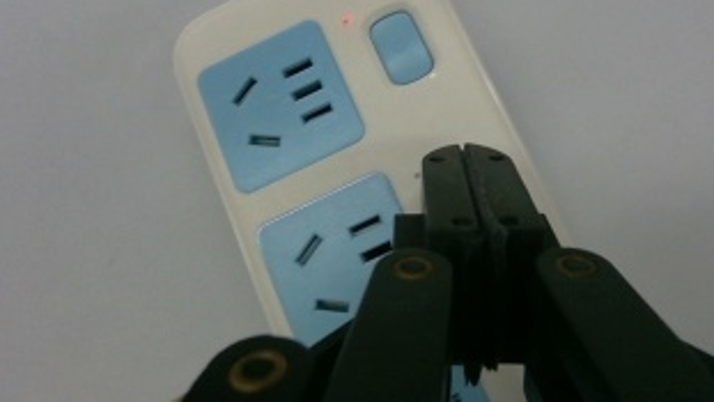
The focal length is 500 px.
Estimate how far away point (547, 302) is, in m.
0.07
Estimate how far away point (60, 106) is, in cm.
16.1
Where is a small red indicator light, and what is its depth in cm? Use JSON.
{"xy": [345, 19], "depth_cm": 12.4}
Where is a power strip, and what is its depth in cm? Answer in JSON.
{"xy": [338, 175], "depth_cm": 11.7}
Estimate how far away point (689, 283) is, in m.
0.13
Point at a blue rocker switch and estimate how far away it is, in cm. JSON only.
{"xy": [405, 47], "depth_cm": 12.1}
